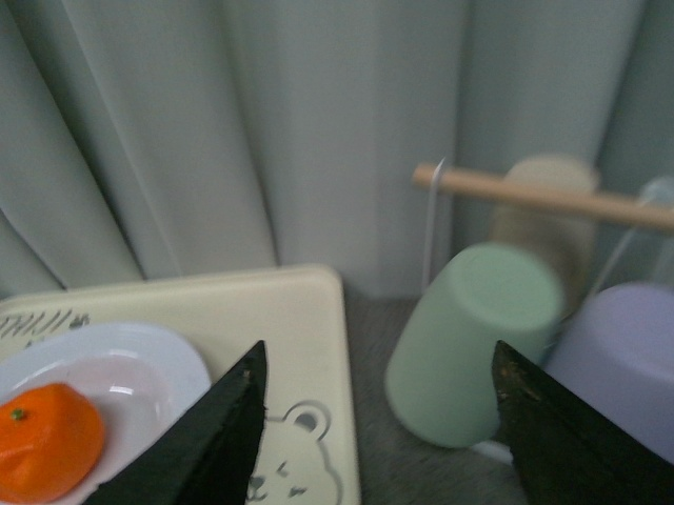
Measure the sideways offset of the pale green cup at pixel (468,341) from the jaws. Reply in plain English. The side offset from the fingertips to the pale green cup at pixel (468,341) works out to 50 millimetres right.
How far forward of the tool tip is the pale green cup at pixel (468,341), along the tool axis? Reply in plain English. Along the gripper's pointing direction, the pale green cup at pixel (468,341) lies ahead of the fingertips by 68 millimetres.
